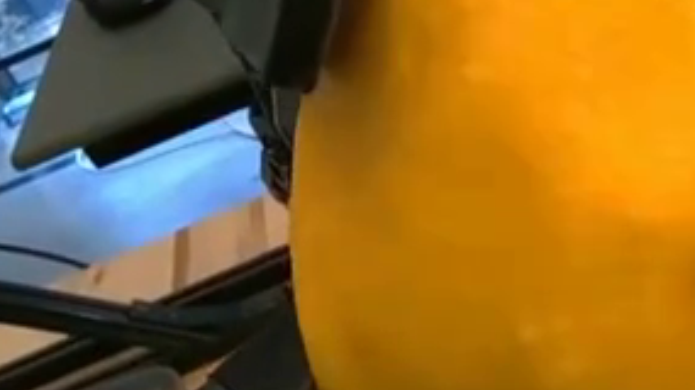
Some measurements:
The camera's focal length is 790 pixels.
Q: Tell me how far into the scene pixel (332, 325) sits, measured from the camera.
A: 7.7 centimetres.
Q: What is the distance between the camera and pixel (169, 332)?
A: 58.1 centimetres.
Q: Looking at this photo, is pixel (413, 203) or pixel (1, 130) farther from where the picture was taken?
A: Pixel (1, 130).
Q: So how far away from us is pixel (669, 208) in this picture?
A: 6.1 centimetres.
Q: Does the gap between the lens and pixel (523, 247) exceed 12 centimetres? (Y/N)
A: N.
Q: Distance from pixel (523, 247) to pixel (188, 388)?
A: 55.1 centimetres.
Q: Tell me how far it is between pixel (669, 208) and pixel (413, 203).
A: 2.1 centimetres.
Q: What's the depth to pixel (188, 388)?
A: 58.4 centimetres.
